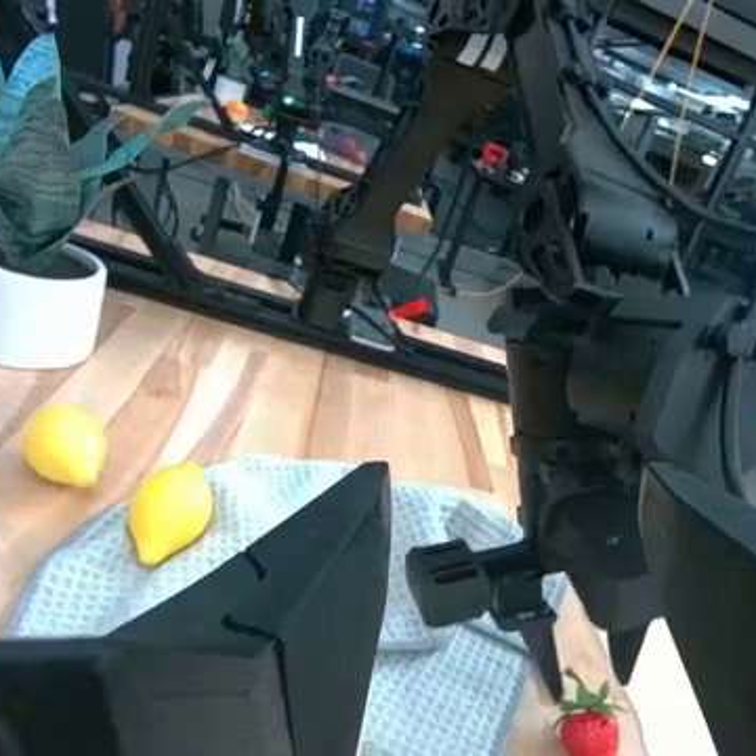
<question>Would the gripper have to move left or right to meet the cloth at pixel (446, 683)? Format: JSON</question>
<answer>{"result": "left"}</answer>
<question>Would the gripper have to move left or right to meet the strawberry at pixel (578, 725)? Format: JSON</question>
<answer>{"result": "right"}</answer>
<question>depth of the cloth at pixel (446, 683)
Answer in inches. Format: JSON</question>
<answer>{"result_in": 15.1}</answer>
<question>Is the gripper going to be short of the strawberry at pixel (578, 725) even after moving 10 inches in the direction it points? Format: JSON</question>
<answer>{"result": false}</answer>
